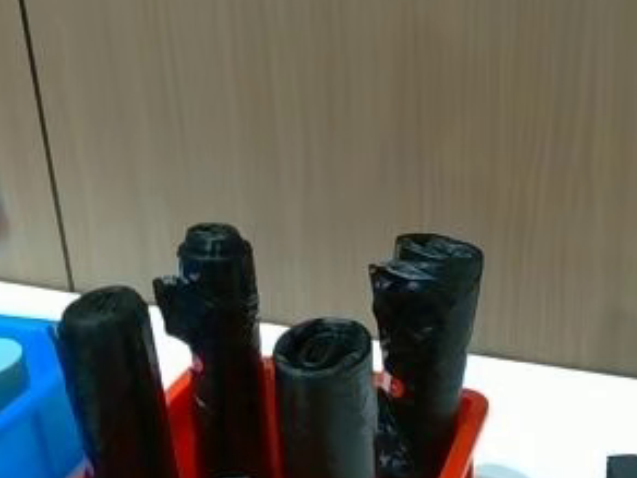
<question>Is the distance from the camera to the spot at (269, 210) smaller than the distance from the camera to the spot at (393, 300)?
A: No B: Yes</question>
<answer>A</answer>
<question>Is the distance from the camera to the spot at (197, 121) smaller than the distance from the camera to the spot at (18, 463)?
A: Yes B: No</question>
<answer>B</answer>
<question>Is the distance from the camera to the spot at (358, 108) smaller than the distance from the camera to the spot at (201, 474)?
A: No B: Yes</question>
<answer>A</answer>
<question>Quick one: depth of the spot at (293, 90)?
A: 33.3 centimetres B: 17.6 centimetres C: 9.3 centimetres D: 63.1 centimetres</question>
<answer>D</answer>
